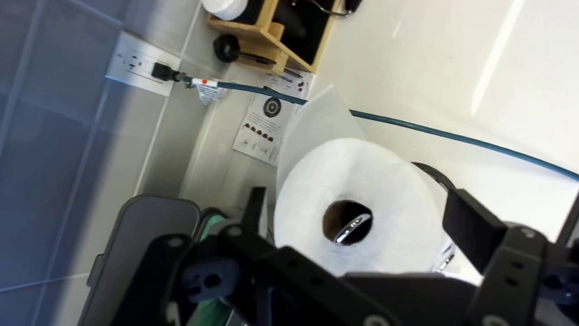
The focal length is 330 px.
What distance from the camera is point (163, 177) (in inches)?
24.79

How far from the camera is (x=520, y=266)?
9.0cm

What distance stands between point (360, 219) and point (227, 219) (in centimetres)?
28.6

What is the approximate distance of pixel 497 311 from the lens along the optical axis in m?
0.07

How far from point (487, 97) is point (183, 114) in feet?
1.71

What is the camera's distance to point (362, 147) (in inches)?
11.12

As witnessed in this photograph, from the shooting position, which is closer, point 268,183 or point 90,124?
point 90,124

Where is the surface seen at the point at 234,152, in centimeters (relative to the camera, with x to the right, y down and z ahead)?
(-13.0, -2.7, 75.0)

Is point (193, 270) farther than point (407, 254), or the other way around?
point (407, 254)

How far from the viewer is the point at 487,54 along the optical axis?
1.752 feet

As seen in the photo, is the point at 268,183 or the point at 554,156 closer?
the point at 554,156

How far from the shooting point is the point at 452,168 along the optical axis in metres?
0.54

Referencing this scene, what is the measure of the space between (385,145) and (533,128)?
0.22m

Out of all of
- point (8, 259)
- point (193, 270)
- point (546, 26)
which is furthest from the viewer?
point (546, 26)

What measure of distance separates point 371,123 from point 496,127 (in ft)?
0.65

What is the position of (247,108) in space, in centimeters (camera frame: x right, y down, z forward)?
(-9.9, -12.3, 73.0)

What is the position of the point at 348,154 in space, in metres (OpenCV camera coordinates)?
(0.049, -0.008, 0.288)

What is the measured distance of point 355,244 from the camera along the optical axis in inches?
10.92

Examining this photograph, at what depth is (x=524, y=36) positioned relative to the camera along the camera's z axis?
20.19 inches

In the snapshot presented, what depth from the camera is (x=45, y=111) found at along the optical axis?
1.418 ft

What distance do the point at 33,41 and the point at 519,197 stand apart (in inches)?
26.99

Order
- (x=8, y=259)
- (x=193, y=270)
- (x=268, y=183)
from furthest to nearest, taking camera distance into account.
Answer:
(x=268, y=183)
(x=8, y=259)
(x=193, y=270)

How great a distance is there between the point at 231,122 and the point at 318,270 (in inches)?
25.57
